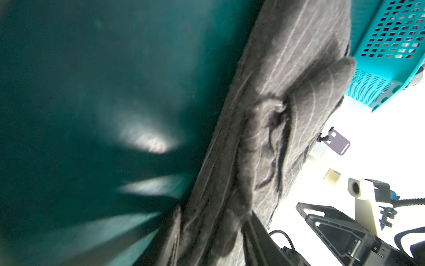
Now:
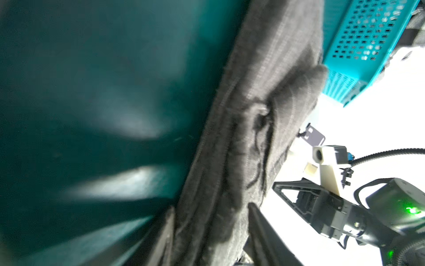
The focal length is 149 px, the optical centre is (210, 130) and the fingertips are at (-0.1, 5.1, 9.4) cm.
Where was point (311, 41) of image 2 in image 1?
[336, 30]
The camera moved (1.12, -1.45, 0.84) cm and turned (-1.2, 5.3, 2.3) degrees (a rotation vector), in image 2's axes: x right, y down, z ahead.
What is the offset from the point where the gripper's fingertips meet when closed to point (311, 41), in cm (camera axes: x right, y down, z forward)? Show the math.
Same point in image 1: (336, 30)
Lens distortion: small, but non-square pixels can throw off triangulation
Depth: about 9.0 cm
Right of the camera: about 6.1 cm
Down from the camera: about -5.0 cm
From the fingertips = (right, down, depth) - fingertips = (6.1, -5.0, 9.0) - (-0.1, 5.1, 9.4) = (6.2, -10.1, -0.4) cm
If I closed now, would that point be between the fingertips? no
